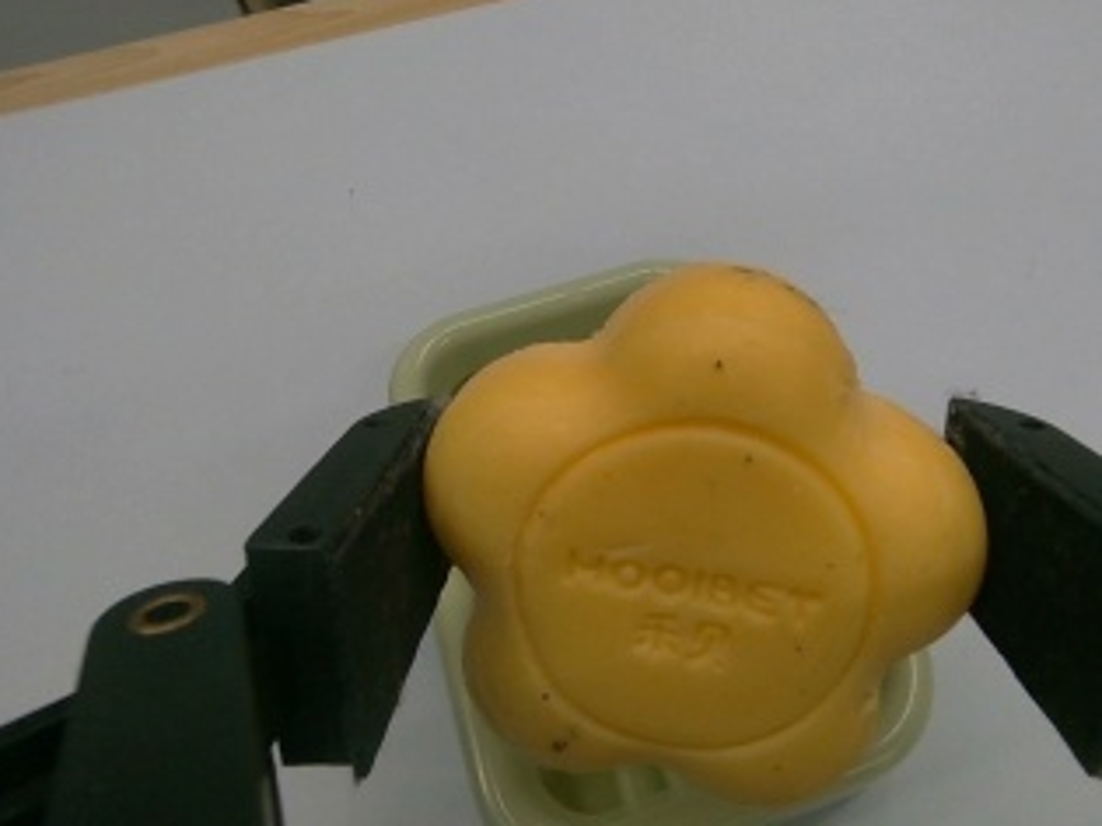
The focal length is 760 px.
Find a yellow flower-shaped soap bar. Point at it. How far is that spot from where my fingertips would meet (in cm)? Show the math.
Where the fingertips would meet: pixel (677, 456), depth ≈ 11.4 cm
Yellow flower-shaped soap bar: pixel (708, 519), depth ≈ 7.3 cm
Ahead = object depth - fingertip depth = 7.3 - 11.4 = -4.1 cm
Right of the fingertips ≈ 0.0 cm
Down from the fingertips ≈ 0.3 cm
Total distance = √(ahead² + right² + down²) = √((-4.1)² + 0.0² + 0.3²) = 4.1 cm
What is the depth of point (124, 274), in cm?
23.7
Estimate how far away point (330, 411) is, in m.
0.207
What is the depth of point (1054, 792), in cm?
15.0
